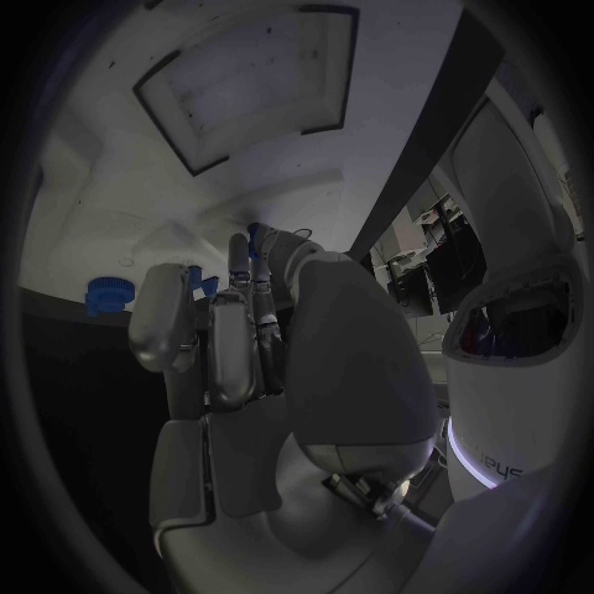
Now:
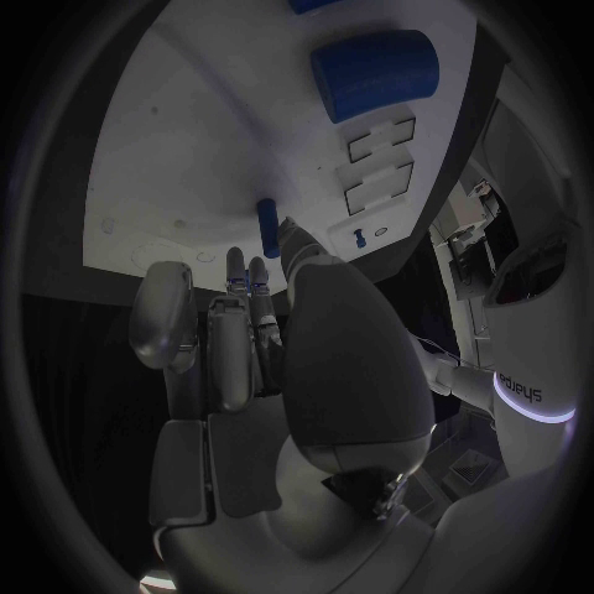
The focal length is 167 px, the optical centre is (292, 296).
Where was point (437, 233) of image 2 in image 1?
[378, 255]
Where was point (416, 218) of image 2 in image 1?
[360, 224]
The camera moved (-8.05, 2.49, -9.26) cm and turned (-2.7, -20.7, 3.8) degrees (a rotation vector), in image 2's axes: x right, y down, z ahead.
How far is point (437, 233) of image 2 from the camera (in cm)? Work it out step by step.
Same point in image 1: (378, 255)
Lens distortion: too large to triangulate
Estimated depth ≈ 119.1 cm
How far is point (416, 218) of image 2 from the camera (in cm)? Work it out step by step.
Same point in image 1: (360, 224)
Lens distortion: too large to triangulate
Estimated depth ≈ 24.3 cm
